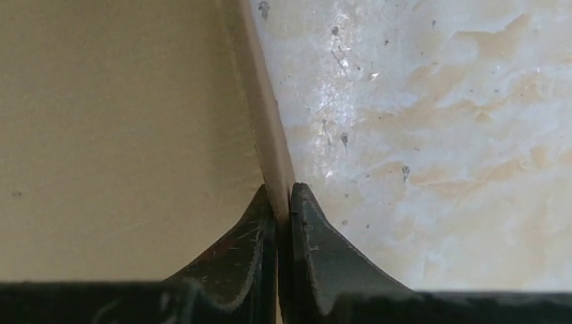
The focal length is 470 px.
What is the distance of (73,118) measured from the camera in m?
0.158

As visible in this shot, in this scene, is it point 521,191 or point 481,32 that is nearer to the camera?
point 481,32

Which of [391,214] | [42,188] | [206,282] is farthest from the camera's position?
[391,214]

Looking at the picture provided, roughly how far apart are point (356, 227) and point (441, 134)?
51 mm

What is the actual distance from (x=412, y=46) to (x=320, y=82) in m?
0.036

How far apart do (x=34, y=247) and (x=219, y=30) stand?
0.108m

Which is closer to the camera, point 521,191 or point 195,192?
point 195,192

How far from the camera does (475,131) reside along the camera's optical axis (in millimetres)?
181

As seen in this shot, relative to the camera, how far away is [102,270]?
0.607 feet

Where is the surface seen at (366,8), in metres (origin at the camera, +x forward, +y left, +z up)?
(0.156, -0.028, 0.053)

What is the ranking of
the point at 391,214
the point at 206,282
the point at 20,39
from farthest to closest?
the point at 391,214 → the point at 20,39 → the point at 206,282

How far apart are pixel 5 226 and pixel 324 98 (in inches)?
4.95

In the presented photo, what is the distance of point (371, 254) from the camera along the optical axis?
20.1cm

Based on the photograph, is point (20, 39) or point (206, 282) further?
point (20, 39)

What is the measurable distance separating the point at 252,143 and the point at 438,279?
109 millimetres

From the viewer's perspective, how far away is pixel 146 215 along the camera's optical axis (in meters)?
0.176

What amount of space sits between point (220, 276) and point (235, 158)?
0.093 m

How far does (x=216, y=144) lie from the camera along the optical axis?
166 millimetres

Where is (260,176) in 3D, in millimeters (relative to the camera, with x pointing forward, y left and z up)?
(173, 9, -5)

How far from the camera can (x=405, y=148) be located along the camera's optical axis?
18.1cm

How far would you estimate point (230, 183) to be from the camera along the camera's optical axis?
0.569 ft

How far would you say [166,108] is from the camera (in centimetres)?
15.9

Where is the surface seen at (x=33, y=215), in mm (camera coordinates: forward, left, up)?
(172, 92, -19)
